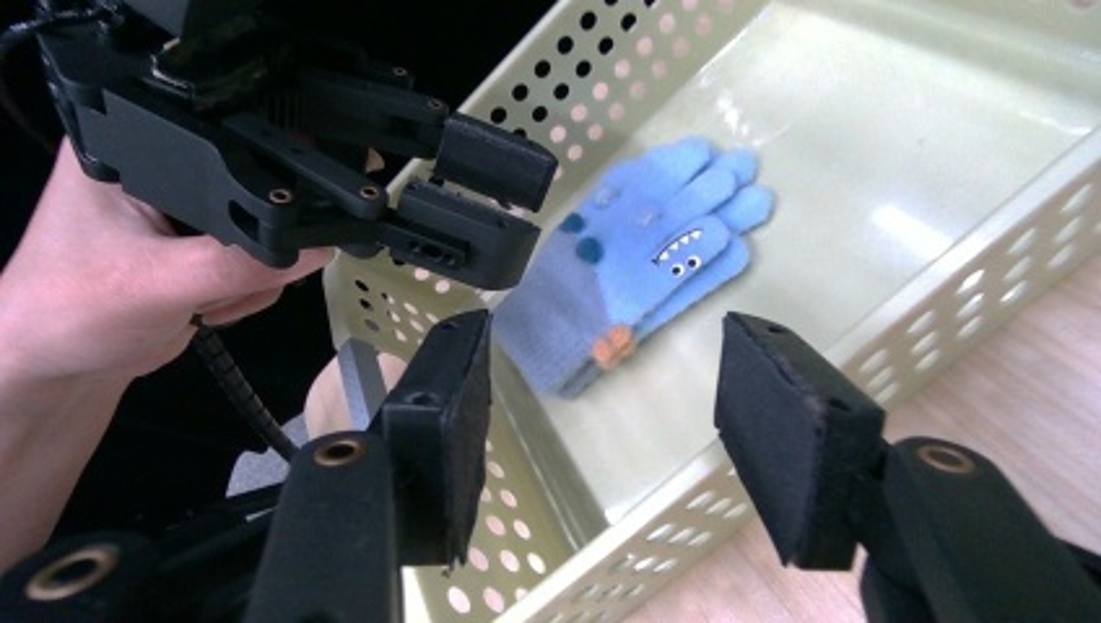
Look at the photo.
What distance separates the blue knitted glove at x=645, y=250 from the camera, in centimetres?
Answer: 24.6 cm.
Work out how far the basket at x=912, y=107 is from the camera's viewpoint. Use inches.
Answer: 8.9 in.
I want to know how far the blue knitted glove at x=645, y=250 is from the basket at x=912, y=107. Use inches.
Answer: 4.7 in.
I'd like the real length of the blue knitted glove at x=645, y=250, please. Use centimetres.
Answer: 14.1 cm.
